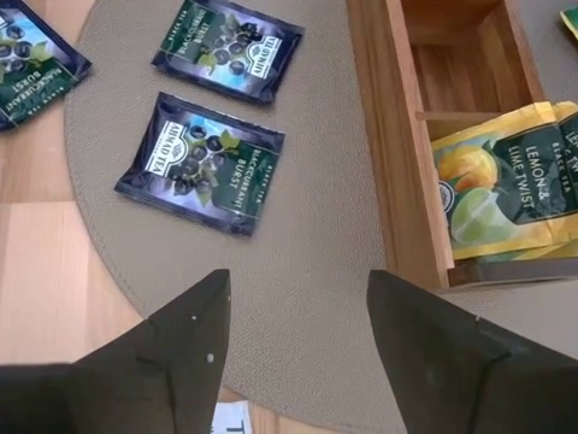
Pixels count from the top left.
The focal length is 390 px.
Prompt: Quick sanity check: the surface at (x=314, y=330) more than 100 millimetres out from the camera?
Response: Yes.

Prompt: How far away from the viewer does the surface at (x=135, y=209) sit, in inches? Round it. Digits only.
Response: 8

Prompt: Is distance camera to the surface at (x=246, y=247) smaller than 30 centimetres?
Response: Yes.

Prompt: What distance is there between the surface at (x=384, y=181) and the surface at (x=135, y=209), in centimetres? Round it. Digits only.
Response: 14

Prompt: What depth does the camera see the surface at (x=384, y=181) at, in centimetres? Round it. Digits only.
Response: 22

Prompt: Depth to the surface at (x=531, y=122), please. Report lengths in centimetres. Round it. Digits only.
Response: 19

